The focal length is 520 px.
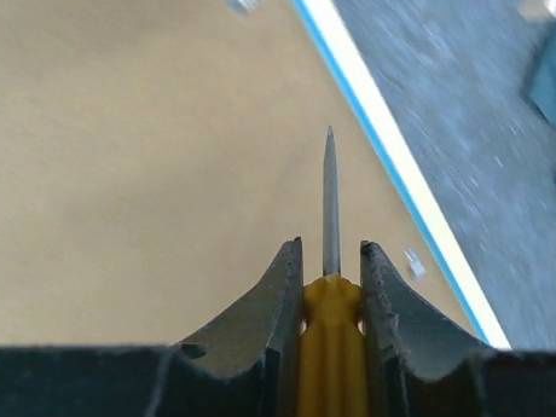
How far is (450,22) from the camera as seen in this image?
31.6 centimetres

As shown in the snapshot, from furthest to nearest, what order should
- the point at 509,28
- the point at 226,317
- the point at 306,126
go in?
the point at 509,28, the point at 306,126, the point at 226,317

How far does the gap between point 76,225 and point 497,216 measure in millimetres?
276

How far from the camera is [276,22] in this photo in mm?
256

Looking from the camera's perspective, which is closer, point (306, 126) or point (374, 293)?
point (374, 293)

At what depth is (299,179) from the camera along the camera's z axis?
0.905 feet

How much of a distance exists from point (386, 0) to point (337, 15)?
3.5 centimetres

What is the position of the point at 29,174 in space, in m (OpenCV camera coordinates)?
(-0.098, -0.014, 0.221)

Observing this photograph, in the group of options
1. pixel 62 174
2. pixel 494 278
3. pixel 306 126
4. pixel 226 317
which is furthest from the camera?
pixel 494 278

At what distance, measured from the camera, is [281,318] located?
9.0cm

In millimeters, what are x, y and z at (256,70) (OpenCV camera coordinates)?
(-10, -67, 256)

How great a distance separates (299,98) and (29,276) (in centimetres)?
14.6

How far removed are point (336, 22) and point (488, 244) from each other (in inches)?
7.87

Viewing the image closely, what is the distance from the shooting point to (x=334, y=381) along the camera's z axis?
0.10 meters

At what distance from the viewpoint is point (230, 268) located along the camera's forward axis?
0.874 feet

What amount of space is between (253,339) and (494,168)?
318 mm

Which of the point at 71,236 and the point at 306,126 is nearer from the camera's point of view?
the point at 71,236

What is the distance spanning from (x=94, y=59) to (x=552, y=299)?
380 mm

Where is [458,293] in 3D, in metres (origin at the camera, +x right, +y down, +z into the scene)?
(0.123, 0.058, 0.345)

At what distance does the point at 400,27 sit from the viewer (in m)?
0.30

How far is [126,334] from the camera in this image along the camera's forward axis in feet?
0.82

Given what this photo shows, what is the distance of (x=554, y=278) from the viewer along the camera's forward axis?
0.41 meters

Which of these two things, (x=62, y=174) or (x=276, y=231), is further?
(x=276, y=231)
